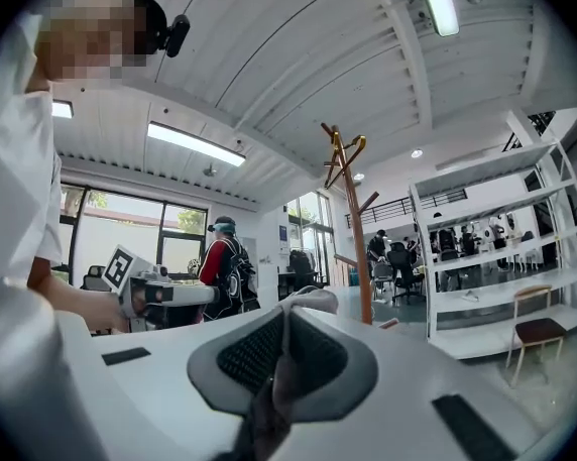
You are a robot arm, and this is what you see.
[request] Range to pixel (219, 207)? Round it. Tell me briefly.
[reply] 3.4m.
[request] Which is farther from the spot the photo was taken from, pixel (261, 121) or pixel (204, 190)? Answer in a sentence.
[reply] Pixel (204, 190) is the more distant one.
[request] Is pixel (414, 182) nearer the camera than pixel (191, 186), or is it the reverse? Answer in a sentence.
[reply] Pixel (414, 182) is closer.
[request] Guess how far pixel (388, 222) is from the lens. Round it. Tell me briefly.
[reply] Approximately 6.8m.
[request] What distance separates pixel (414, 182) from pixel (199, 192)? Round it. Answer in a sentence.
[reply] The distance is about 3.6m.
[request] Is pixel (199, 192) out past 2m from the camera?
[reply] yes
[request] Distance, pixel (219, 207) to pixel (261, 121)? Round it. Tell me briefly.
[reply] About 2.3m apart.
